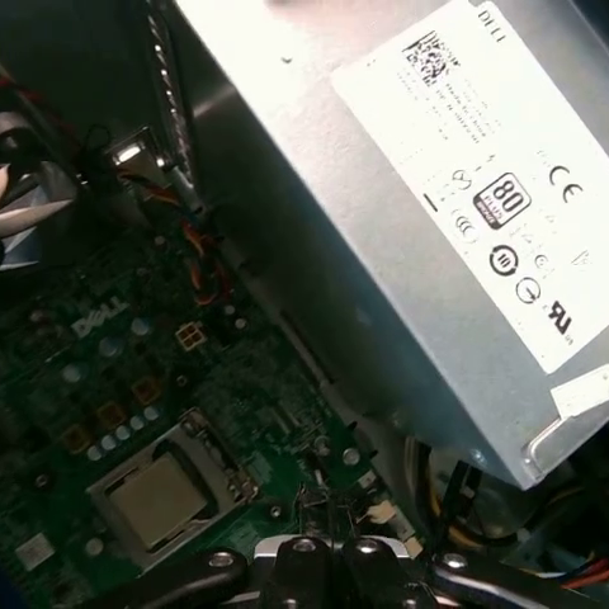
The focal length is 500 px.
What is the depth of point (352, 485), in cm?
24.2
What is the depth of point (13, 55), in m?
0.130
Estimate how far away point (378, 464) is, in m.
0.255
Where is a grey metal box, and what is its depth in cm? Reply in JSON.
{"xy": [404, 330], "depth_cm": 10.8}
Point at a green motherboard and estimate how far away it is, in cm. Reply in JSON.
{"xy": [122, 425], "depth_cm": 23.1}
